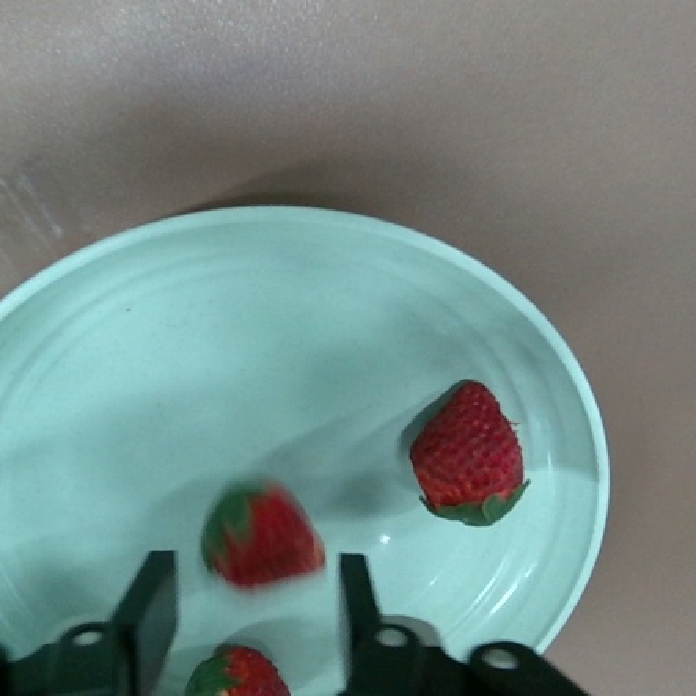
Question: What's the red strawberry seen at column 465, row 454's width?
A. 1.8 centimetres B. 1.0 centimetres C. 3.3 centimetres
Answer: C

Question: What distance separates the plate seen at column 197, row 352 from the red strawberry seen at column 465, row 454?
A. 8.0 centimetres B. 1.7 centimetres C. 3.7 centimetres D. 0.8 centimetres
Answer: A

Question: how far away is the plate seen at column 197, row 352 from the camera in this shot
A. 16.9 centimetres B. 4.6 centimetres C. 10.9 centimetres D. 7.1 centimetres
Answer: A

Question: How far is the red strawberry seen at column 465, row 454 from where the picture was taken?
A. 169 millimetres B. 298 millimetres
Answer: A

